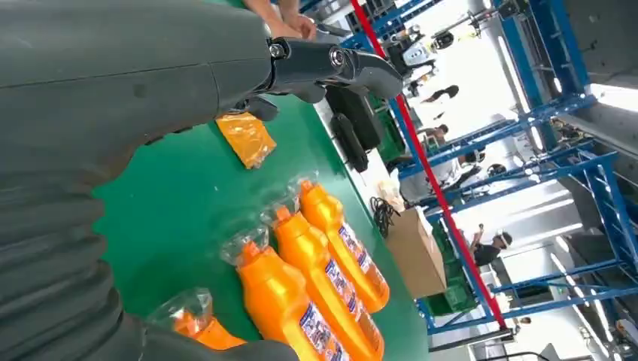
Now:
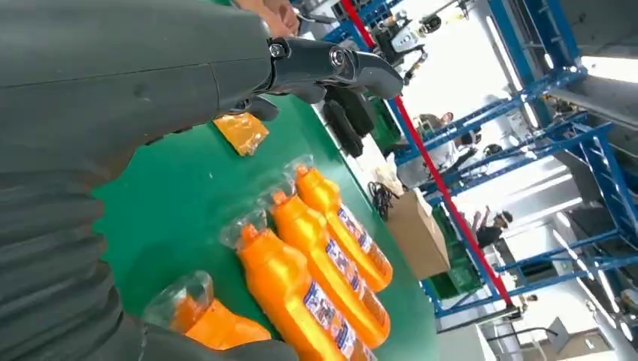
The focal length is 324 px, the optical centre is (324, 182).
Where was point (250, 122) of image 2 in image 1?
[259, 133]
